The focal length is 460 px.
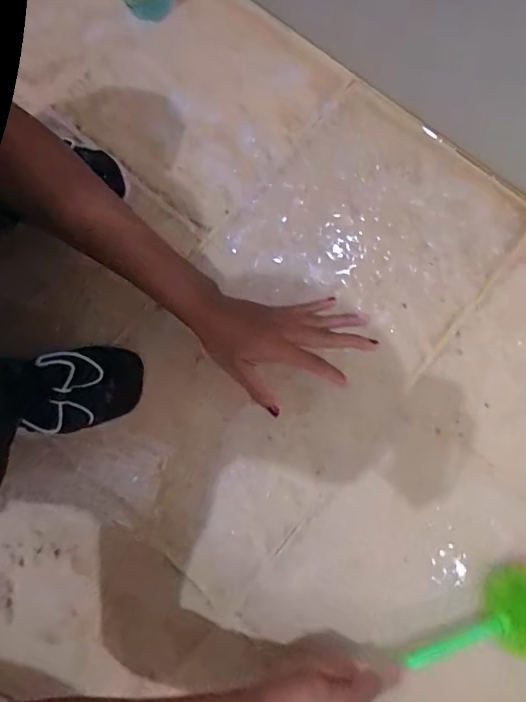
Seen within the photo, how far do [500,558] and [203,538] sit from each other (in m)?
0.323

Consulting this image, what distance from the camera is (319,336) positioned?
16.81 inches

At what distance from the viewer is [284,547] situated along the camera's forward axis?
53.8 centimetres

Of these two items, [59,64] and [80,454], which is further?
[59,64]

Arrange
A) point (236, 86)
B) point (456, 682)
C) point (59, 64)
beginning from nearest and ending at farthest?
point (456, 682) → point (236, 86) → point (59, 64)

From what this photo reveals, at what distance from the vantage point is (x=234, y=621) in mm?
535

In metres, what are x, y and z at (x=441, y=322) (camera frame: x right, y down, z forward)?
(0.212, -0.036, 0.529)

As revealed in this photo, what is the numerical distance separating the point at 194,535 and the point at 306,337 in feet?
0.917

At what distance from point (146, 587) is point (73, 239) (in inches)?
15.31

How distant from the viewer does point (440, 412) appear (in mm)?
525

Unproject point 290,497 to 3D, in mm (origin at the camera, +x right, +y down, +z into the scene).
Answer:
(34, 162, 543)

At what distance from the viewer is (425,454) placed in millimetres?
521

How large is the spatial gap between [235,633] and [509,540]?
30.8cm

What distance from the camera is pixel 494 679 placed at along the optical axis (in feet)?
1.678

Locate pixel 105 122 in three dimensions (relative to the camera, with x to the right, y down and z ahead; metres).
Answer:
(-0.207, -0.304, 0.602)

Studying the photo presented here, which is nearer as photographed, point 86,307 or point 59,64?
point 86,307

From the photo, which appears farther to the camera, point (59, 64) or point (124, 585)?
point (59, 64)

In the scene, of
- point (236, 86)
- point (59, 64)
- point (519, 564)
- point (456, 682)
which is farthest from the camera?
point (59, 64)

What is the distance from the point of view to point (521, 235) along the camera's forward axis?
52.8 cm

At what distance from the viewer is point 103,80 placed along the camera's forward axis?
62.7 centimetres

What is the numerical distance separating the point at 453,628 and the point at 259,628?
7.89 inches

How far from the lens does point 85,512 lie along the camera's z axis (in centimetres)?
57.9

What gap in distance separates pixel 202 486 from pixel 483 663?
0.357 meters
